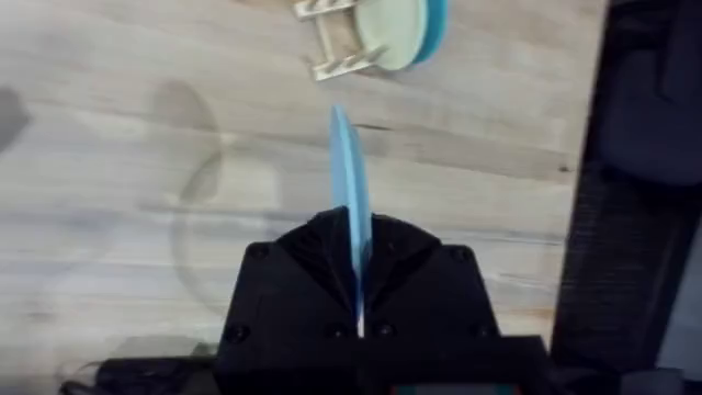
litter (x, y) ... not in frame
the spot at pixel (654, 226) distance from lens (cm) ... 203.8
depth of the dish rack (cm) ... 46.4
